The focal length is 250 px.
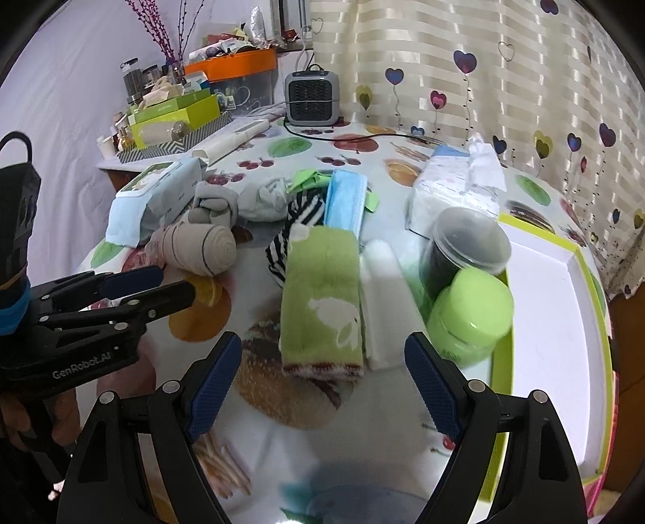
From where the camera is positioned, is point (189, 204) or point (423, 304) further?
point (189, 204)

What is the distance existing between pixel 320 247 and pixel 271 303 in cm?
6.7

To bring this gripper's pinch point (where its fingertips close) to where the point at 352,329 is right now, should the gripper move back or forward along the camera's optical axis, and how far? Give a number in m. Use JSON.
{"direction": "forward", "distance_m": 0.025}

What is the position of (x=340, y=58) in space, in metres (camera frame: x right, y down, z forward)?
(0.050, -0.535, 0.454)

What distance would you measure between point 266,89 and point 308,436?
89.6cm

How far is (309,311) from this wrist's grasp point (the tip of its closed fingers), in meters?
0.026

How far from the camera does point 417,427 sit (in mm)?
135

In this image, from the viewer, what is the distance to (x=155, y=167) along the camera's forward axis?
10.88 inches

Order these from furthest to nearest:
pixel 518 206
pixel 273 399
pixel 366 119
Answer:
pixel 366 119 > pixel 518 206 > pixel 273 399

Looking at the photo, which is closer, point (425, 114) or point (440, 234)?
point (440, 234)

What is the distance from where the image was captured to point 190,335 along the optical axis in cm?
18.5

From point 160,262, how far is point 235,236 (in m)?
0.088

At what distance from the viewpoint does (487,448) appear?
43 millimetres

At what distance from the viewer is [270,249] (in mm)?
213

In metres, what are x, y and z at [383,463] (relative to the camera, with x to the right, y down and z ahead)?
(0.041, 0.125, 0.121)

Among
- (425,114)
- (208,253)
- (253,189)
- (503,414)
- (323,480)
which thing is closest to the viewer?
(503,414)

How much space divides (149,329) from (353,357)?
0.187 m

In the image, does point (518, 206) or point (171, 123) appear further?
point (171, 123)

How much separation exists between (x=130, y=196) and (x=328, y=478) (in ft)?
1.137

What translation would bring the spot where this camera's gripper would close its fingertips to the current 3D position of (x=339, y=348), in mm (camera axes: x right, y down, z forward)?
(10, 10, 14)

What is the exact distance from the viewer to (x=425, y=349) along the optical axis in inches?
3.76

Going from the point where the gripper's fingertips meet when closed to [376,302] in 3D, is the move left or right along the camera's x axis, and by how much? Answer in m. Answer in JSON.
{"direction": "right", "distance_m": 0.040}

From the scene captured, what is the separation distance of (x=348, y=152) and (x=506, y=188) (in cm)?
29.2

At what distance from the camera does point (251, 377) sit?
0.164 metres

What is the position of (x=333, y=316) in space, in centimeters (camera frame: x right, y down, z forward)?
(0.8, 2.9, 15.4)

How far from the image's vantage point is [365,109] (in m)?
0.561

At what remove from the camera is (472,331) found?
121 mm
